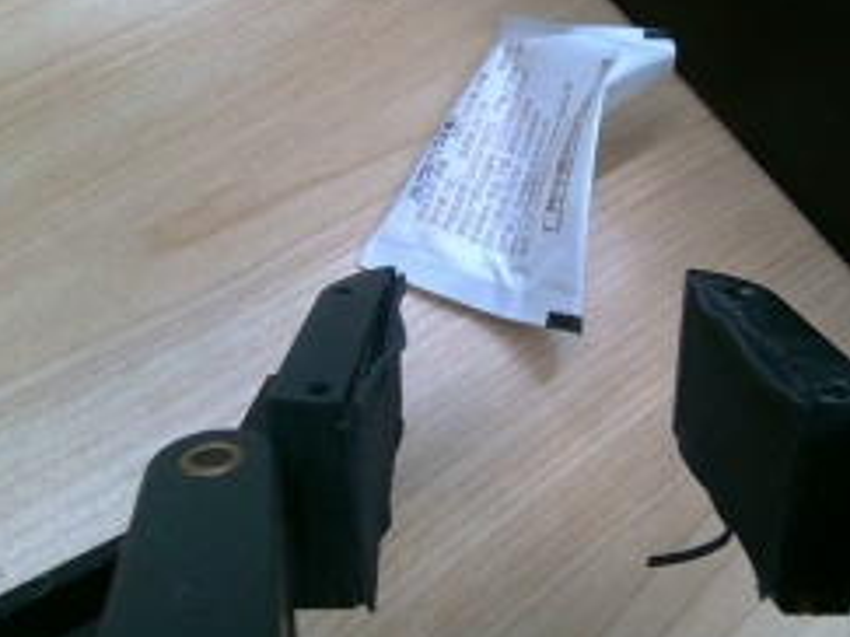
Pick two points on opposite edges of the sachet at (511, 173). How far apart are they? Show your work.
Actual size ≈ 6.2 cm
Endpoints: (466, 306), (563, 25)
Size in the image = sqrt((563 - 466)^2 + (306 - 25)^2) = 297 px
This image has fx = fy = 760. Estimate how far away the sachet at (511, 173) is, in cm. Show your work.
Distance from the camera = focal length * actual size / size in the image = 760 * 6.2 / 297 = 15.9 cm
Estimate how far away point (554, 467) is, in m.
0.139
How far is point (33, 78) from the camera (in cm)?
15.3
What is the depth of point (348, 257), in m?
0.149
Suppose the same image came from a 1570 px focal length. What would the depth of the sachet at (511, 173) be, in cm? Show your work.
Distance from the camera = focal length * actual size / size in the image = 1570 * 6.2 / 297 = 32.8 cm
